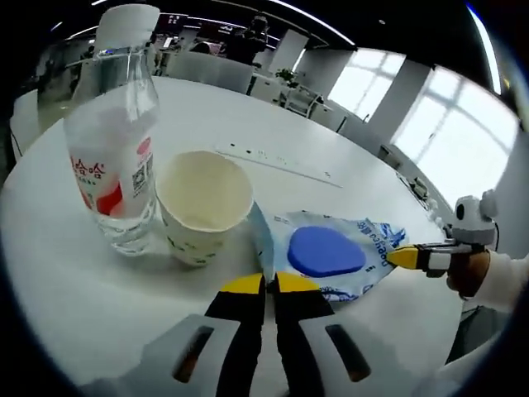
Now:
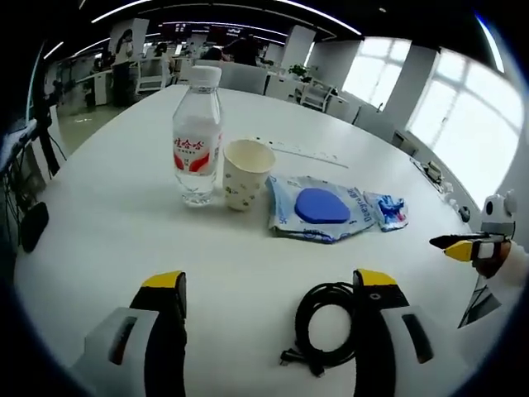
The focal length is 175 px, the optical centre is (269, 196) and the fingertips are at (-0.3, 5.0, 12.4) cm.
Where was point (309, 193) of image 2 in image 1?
[306, 234]
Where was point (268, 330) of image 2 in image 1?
out of view
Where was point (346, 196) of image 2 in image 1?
[357, 233]
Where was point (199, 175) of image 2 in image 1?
[118, 219]
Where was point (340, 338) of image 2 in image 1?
out of view
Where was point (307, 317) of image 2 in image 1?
out of view
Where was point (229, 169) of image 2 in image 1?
[164, 214]
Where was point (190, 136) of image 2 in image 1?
[83, 152]
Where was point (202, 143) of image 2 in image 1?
[102, 167]
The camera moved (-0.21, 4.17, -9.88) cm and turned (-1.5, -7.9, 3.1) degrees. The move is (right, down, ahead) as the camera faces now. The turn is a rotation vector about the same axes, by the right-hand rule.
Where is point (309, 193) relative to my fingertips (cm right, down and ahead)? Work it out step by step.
Same point in image 1: (306, 234)
Lens distortion: small
Without the rotation = (306, 234) rotated by (1.5, 7.9, -3.1) degrees = (334, 228)
Disparity in y = 228 − 193 = 35 px
Pixels from centre = 228 − 196 = 32 px
Depth = (focal length × move down − pixels from centre × move ahead) ÷ disparity = (175 × 4.17 − 32 × (-9.88)) ÷ 35 = (729.75 − (-316.16)) ÷ 35 = 1045.91 ÷ 35 = 29.9 cm
Right of the camera ≈ 7.0 cm
Down from the camera ≈ -0.6 cm
From the fingertips = (right, down, depth) − fingertips = (7.0, -0.6, 29.9) − (-0.3, 5.0, 12.4) = (7.3, -5.6, 17.5) cm
Would closing now pinch that exact spot? no
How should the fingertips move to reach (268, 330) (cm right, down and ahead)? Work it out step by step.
Same point in image 1: out of view, so can't triangulate
Depth ≈ 14.1 cm
Right of the camera ≈ -0.1 cm
Down from the camera ≈ 13.7 cm
From the fingertips = (right, down, depth) − fingertips = (-0.1, 13.7, 14.1) − (-0.3, 5.0, 12.4) = (0.2, 8.7, 1.7) cm
Would closing now pinch that exact spot? no
